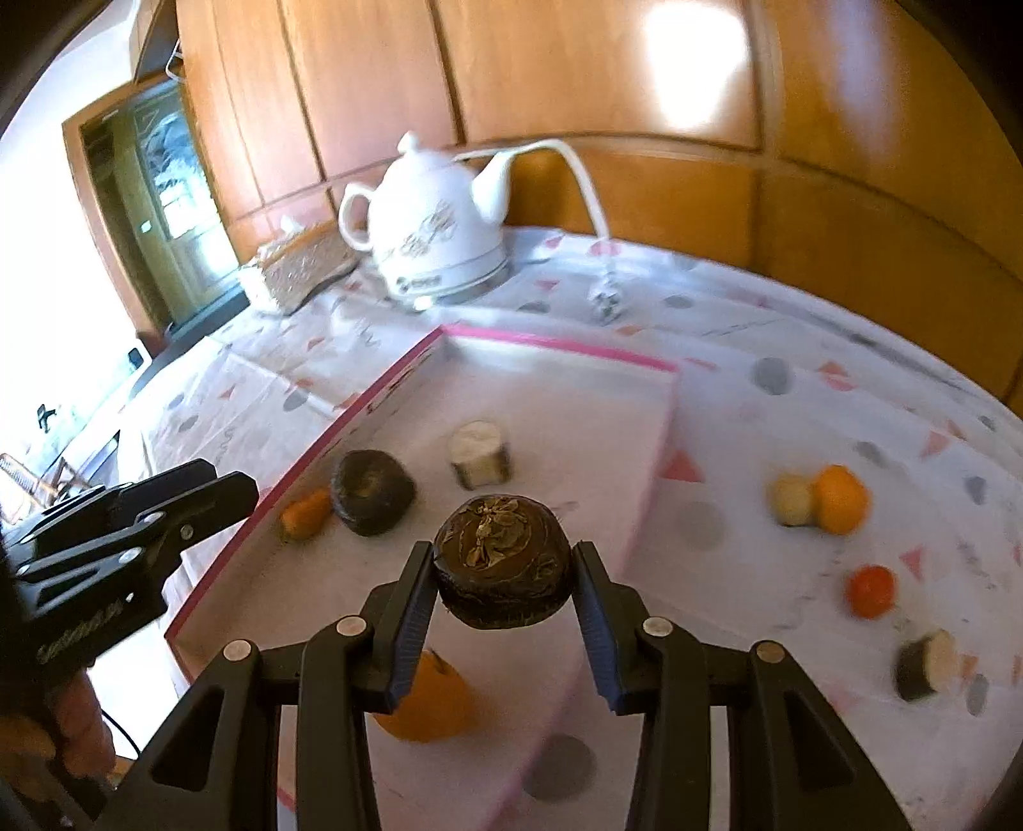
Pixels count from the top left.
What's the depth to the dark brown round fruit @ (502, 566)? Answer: It's 3.9 inches away.
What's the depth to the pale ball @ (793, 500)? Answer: It's 6.5 inches away.
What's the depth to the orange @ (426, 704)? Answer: It's 4.4 inches away.
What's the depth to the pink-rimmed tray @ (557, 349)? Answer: It's 10.3 inches away.
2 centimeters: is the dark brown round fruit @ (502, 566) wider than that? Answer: Yes
